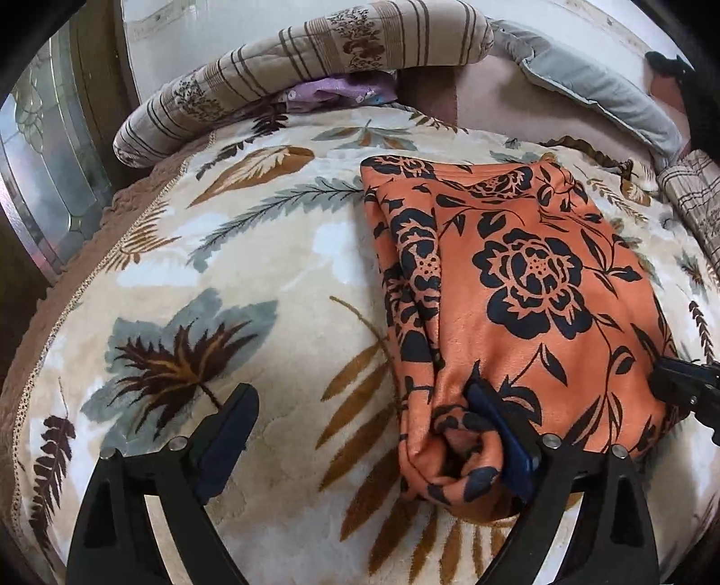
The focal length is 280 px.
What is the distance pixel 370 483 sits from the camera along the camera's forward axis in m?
0.11

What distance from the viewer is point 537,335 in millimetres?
106

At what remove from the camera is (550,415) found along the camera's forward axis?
89 mm

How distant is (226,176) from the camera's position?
1.023 feet

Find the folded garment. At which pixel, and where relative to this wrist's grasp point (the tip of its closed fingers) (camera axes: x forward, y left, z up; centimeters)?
[531, 288], offset (-1.2, -8.6, 4.5)

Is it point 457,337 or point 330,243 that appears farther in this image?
point 330,243

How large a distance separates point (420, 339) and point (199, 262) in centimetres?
19.7

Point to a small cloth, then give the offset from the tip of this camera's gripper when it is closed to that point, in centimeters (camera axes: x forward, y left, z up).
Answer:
(338, 92), offset (22.3, 3.5, 39.6)

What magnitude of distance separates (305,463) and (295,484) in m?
0.01

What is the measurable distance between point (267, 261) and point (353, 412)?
0.434ft

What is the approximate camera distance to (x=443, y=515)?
0.10 metres

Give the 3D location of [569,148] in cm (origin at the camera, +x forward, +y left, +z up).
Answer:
(38.8, -45.5, 34.8)

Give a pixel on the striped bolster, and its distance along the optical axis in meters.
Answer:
(314, 76), 0.330 meters

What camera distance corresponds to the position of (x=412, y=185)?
0.581ft

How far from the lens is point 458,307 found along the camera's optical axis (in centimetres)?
11.8

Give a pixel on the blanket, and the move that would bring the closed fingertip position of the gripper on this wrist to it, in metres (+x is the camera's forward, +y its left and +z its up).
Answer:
[252, 251], offset (0.081, 0.087, 0.082)

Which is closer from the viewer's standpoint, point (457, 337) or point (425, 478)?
point (425, 478)

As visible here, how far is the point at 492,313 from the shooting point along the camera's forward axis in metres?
0.12

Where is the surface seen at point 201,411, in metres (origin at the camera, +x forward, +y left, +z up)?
(0.124, 0.085, -0.055)

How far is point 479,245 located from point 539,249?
0.126ft

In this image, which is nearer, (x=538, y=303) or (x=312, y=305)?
(x=538, y=303)

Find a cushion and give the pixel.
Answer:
(598,94)
